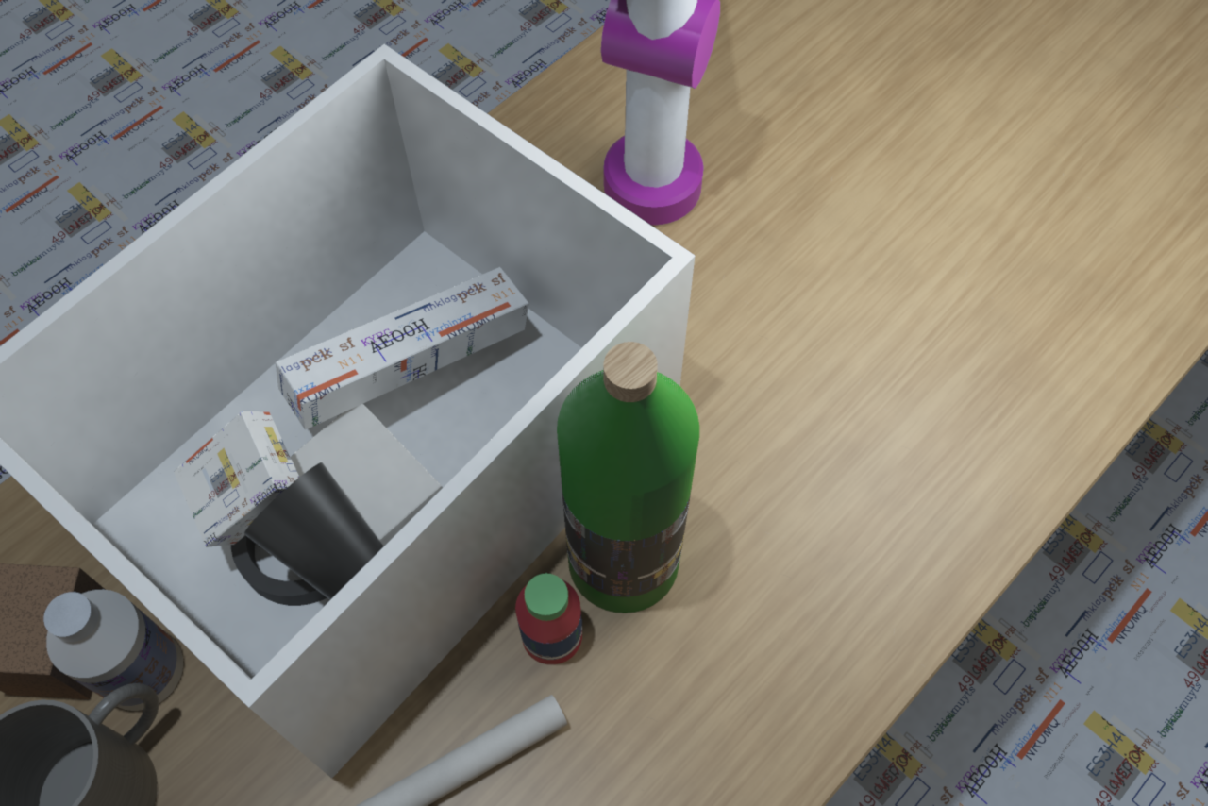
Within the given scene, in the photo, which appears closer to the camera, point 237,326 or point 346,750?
point 346,750

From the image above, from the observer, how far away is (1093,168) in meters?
1.100

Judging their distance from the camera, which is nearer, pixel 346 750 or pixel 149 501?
pixel 346 750

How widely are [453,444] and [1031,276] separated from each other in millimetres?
536

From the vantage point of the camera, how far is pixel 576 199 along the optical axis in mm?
824

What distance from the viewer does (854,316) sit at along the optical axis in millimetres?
1024

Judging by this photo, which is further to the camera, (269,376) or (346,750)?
(269,376)

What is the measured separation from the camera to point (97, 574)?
0.915m

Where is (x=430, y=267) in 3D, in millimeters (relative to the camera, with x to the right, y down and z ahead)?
(-156, -122, 1046)

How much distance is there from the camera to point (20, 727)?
776 millimetres

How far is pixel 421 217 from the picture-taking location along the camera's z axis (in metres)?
1.046

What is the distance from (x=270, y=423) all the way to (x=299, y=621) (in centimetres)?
15.7

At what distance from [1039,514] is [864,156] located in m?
0.382

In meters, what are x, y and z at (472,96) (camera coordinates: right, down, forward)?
(-0.250, -0.582, 2.208)

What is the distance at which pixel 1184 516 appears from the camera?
180.4 centimetres

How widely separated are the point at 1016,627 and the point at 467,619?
1.124 m

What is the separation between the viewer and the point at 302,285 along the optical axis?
3.162ft
